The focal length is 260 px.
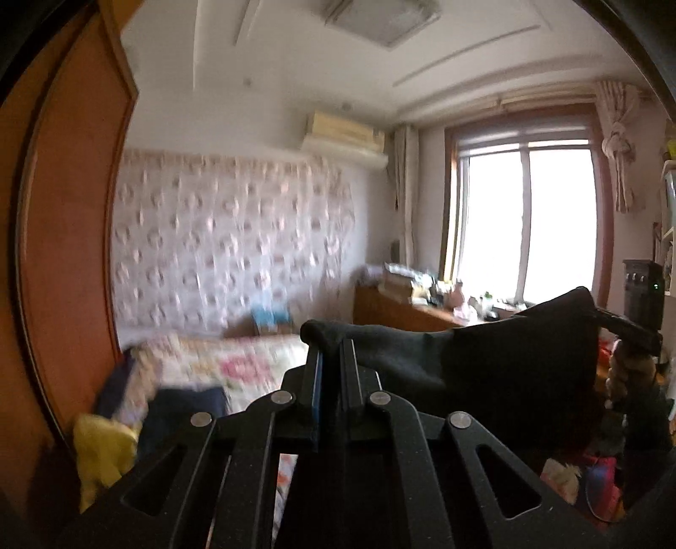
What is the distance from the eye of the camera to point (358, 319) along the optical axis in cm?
255.2

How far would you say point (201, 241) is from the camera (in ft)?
6.061

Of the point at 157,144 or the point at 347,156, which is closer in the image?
the point at 157,144

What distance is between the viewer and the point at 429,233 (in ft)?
7.269

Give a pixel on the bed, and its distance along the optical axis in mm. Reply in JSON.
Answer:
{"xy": [237, 363], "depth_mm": 1258}

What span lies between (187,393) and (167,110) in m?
2.198

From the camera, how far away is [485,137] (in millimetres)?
1592

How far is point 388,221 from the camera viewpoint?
2606mm

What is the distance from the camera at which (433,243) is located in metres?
2.186

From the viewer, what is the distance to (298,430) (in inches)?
2.71

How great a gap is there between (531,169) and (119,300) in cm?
328.1

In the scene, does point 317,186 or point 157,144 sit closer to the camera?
point 157,144

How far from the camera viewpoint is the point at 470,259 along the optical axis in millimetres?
1931

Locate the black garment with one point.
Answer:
(507, 351)

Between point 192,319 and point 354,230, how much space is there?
5.456 feet

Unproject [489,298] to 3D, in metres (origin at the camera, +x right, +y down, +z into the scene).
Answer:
(1.143, 0.097, 1.645)

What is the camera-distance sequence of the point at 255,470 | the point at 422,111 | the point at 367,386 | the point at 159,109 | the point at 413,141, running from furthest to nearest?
the point at 413,141, the point at 422,111, the point at 159,109, the point at 367,386, the point at 255,470

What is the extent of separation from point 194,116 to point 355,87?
4.410 feet

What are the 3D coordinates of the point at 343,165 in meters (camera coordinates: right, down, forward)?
(0.105, -1.113, 2.254)
